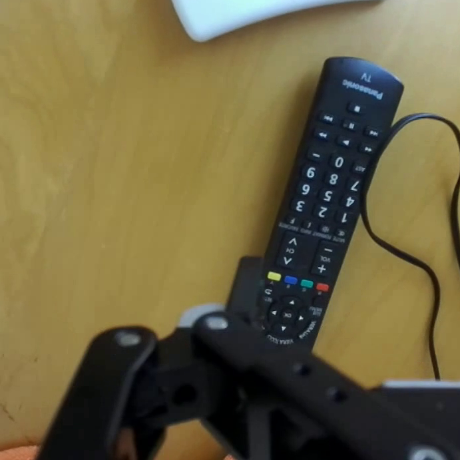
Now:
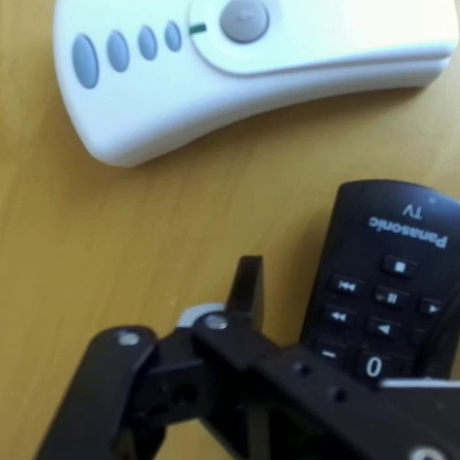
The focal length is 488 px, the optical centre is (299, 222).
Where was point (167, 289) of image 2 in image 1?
[223, 122]
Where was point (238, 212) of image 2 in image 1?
[268, 74]
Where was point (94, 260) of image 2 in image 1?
[176, 102]
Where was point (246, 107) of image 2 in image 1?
[287, 11]
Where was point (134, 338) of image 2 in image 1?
on the gripper
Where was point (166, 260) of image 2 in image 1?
[223, 104]
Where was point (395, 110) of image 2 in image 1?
[365, 13]
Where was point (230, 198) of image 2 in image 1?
[262, 65]
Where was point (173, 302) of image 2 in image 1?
[227, 130]
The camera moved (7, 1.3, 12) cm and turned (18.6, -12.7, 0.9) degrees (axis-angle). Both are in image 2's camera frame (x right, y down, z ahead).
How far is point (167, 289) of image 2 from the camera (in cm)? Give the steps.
Match in image 1: (223, 122)
Lens distortion: small
Without the rotation = (223, 122) rotated by (-18.6, 12.7, -0.9) degrees = (333, 283)
Disparity in x = 333 − 167 = 166 px
Pixels from centre = 333 − 299 = 34 px
Depth = (focal length × move right − pixels from centre × move ahead) ÷ disparity = (488 × 7 − 34 × 12) ÷ 166 = (3416 − 408) ÷ 166 = 3008 ÷ 166 = 18.1 cm
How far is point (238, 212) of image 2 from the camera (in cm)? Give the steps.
Match in image 1: (268, 74)
Lens distortion: small
Without the rotation = (268, 74) rotated by (-18.6, 12.7, -0.9) degrees = (376, 236)
Disparity in x = 376 − 238 = 138 px
Pixels from centre = 376 − 299 = 77 px
Depth = (focal length × move right − pixels from centre × move ahead) ÷ disparity = (488 × 7 − 77 × 12) ÷ 138 = (3416 − 924) ÷ 138 = 2492 ÷ 138 = 18.1 cm
